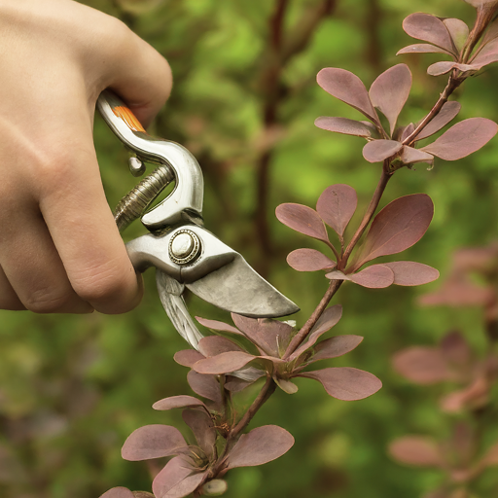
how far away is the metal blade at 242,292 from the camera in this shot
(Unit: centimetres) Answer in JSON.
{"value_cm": 30.7}
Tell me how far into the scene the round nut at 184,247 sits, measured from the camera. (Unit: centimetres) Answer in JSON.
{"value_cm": 31.9}
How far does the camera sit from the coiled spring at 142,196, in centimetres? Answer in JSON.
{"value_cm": 33.9}
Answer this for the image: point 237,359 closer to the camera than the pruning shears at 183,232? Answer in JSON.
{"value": true}
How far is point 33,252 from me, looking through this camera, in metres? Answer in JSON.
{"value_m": 0.347}
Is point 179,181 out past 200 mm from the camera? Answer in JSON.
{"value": true}
